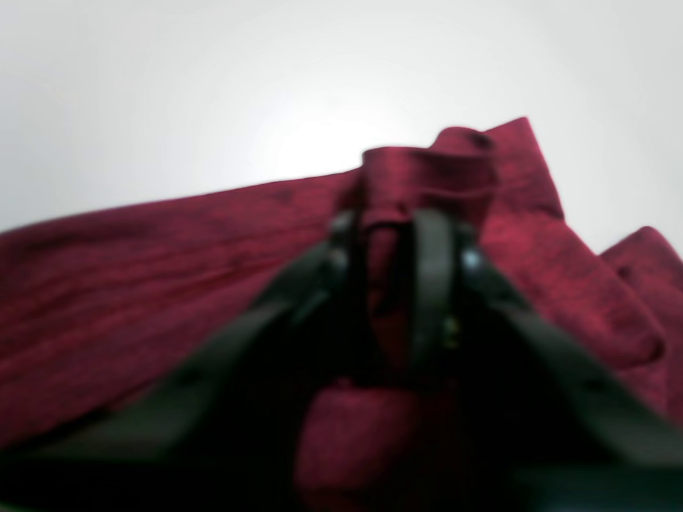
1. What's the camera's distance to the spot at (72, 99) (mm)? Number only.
114
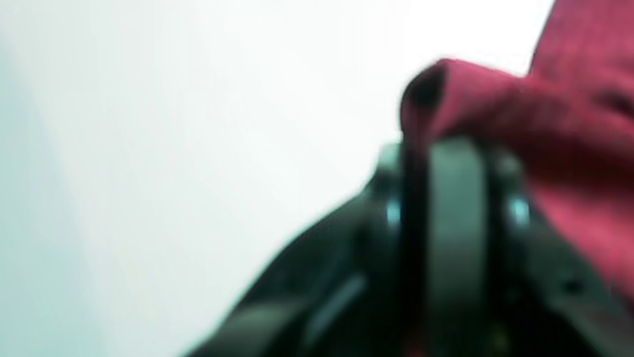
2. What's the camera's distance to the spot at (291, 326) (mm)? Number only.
78
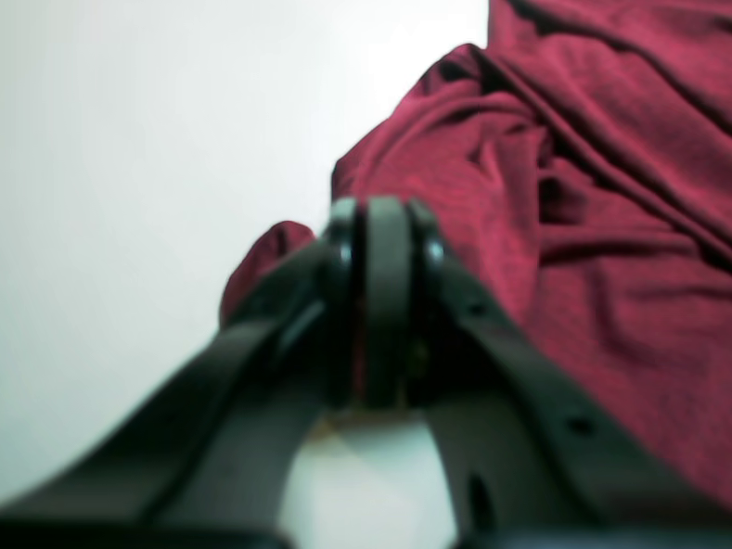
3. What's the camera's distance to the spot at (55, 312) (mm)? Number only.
190
